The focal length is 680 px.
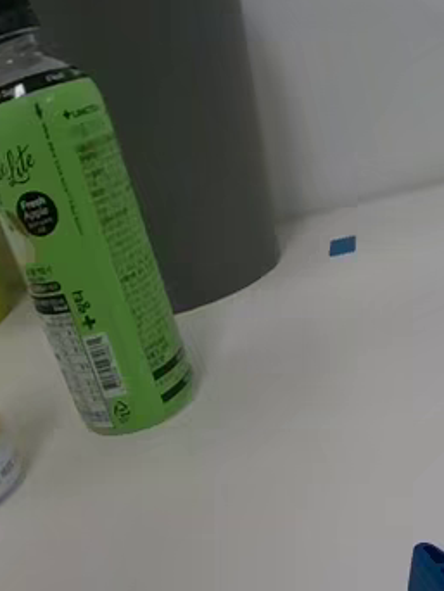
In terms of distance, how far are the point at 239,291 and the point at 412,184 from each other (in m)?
0.212

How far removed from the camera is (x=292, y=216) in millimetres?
629

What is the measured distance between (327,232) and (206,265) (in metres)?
0.134

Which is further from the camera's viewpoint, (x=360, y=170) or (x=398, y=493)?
(x=360, y=170)

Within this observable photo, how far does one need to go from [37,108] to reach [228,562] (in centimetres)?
19.4

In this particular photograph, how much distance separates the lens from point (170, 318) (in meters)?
0.339

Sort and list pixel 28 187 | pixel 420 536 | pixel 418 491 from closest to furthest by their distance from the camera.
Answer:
pixel 420 536 → pixel 418 491 → pixel 28 187

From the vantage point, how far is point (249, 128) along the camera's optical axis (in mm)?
483

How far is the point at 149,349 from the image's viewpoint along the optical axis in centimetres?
32.3

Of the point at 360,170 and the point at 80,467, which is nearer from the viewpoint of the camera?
the point at 80,467

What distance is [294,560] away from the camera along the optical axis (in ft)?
0.721

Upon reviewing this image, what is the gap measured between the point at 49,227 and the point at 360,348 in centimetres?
16.7

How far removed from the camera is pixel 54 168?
0.288 m

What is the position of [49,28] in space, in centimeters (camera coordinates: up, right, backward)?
(15.4, -10.1, -40.4)

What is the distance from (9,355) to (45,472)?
199mm

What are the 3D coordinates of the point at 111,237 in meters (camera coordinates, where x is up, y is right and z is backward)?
(0.026, -0.050, -0.305)

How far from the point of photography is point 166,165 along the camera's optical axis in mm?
442

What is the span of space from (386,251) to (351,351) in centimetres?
14.5

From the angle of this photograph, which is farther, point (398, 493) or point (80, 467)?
point (80, 467)

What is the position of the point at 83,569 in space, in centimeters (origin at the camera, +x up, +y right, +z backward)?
(-10.3, -5.2, -24.2)

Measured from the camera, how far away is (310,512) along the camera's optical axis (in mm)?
242

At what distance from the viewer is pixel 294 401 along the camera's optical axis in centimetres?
32.0

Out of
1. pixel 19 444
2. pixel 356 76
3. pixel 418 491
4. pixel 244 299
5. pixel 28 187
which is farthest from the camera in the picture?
pixel 356 76
